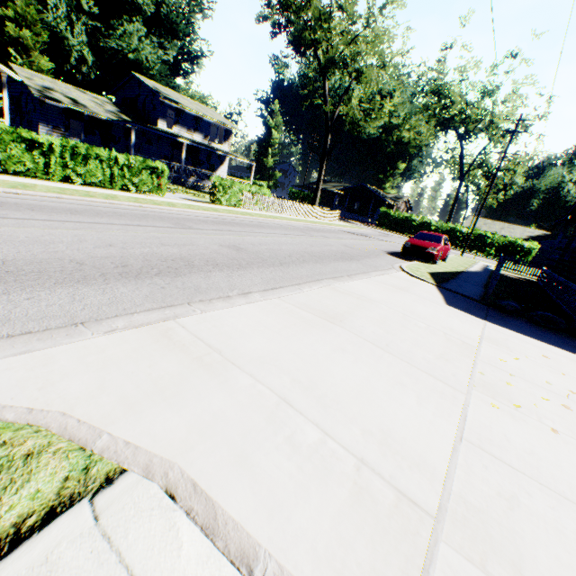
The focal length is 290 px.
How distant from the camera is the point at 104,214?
885cm

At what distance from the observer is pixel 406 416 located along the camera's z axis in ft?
9.82

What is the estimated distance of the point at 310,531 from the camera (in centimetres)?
174

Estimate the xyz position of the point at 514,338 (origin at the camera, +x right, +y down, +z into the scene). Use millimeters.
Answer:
(5109, 1148, 6500)

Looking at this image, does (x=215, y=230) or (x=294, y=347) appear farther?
(x=215, y=230)

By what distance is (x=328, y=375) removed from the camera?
3.30 metres

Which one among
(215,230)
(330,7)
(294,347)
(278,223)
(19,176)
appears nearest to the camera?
(294,347)

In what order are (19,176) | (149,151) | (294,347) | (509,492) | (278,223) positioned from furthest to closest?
(149,151)
(278,223)
(19,176)
(294,347)
(509,492)

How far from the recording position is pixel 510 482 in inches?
98.2

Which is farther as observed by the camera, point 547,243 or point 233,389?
point 547,243

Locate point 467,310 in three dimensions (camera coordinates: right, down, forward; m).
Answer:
(4.91, 0.63, 7.88)

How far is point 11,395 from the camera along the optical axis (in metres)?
2.13

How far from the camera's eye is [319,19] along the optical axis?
21.0 m

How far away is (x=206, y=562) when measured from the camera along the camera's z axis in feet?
4.70

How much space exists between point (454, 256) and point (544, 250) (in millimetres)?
28362

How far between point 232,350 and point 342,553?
209 centimetres

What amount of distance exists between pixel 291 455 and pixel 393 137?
78.9m

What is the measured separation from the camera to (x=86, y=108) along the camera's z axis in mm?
25219

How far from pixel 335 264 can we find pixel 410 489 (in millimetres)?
7958

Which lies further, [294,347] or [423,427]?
[294,347]

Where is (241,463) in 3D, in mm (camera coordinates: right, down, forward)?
(-326, 1239, 2027)

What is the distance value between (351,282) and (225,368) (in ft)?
18.0

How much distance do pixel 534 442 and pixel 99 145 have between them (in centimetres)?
3529
